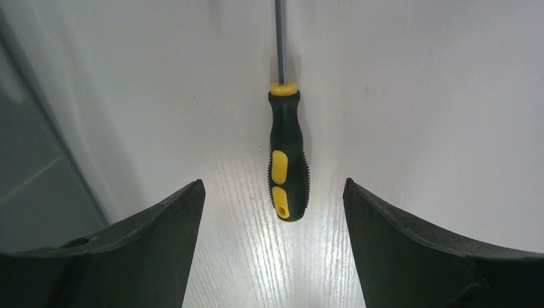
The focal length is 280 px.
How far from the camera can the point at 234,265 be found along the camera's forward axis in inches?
11.06

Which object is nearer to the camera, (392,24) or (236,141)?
(392,24)

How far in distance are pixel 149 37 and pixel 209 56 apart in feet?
0.12

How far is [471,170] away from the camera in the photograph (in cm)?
21.7

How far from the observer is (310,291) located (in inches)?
11.81

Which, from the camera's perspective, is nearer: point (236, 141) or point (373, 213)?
point (373, 213)

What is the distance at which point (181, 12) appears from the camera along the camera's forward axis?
0.17 metres

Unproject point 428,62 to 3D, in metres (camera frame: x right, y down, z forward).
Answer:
(0.099, -0.058, 0.176)

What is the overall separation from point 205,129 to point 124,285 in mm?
146

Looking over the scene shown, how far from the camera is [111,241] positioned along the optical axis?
0.240ft

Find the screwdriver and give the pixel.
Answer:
(288, 166)

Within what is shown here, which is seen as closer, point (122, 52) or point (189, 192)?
point (189, 192)

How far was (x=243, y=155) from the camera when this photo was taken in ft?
0.71

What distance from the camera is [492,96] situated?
0.611 feet

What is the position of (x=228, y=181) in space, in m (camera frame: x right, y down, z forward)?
(-0.034, 0.022, 0.229)

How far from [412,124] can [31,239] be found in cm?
25.9

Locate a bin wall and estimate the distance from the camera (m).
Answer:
(67,94), 0.194 m

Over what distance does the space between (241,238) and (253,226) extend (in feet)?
0.07

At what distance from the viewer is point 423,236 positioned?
0.256 ft
